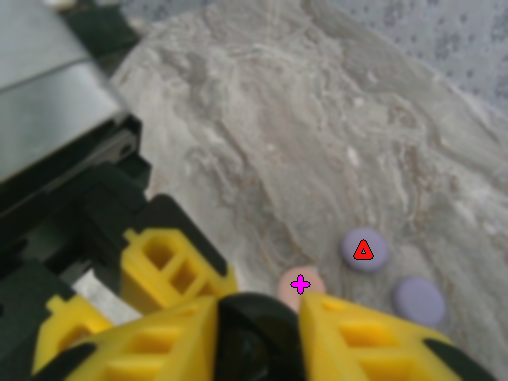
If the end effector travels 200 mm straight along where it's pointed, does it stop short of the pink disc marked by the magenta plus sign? no
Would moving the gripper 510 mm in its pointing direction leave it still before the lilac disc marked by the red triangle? no
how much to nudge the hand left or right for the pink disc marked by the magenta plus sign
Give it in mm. right by 44
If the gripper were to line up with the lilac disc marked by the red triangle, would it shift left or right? right
